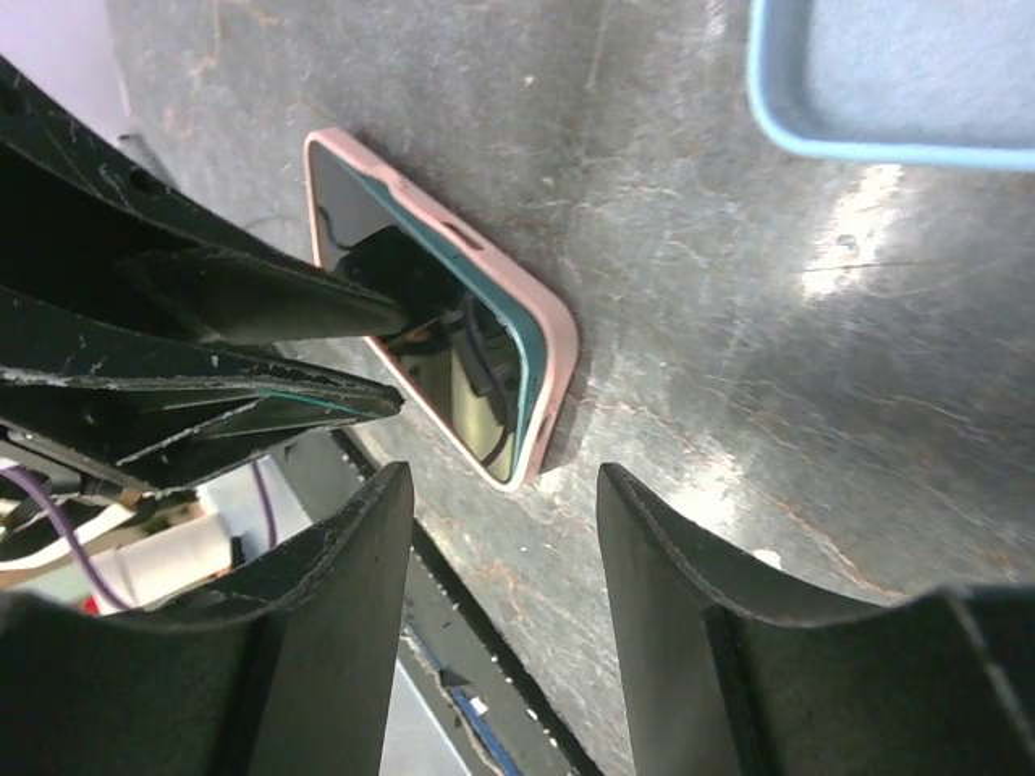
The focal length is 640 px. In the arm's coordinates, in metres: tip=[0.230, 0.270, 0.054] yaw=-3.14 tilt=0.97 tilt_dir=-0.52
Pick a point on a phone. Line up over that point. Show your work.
Phone: pixel (482, 354)
Going straight down, the gripper lands at: (633, 421)
Error right in the image ≈ -0.049 m
Error up in the image ≈ 0.008 m
Image right, in the arm's axes = (cos(yaw), sin(yaw)) = (cos(-3.14), sin(-3.14)) = (-1.000, -0.002)
Image up, in the arm's axes = (-sin(yaw), cos(yaw)) = (0.002, -1.000)
Move = error right * image right + error up * image up = -0.049 * (-1.000, -0.002) + 0.008 * (0.002, -1.000) = (0.049, -0.008) m
Goal = tip + move = (0.230, 0.270) + (0.049, -0.008) = (0.279, 0.262) m
Length of the move = sqrt(0.049^2 + (-0.008)^2) = 0.050 m
Lined up to begin with (within 0.02 m)? 0.050 >= 0.02, so no
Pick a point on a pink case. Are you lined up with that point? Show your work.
Pink case: pixel (502, 270)
Going straight down, the gripper lands at: (633, 421)
Error right in the image ≈ -0.045 m
Error up in the image ≈ 0.035 m
Image right, in the arm's axes = (cos(yaw), sin(yaw)) = (cos(-3.14), sin(-3.14)) = (-1.000, -0.002)
Image up, in the arm's axes = (-sin(yaw), cos(yaw)) = (0.002, -1.000)
Move = error right * image right + error up * image up = -0.045 * (-1.000, -0.002) + 0.035 * (0.002, -1.000) = (0.045, -0.035) m
Goal = tip + move = (0.230, 0.270) + (0.045, -0.035) = (0.275, 0.235) m
Length of the move = sqrt(0.045^2 + (-0.035)^2) = 0.057 m
Lined up (within 0.02 m)? 0.057 >= 0.02, so no
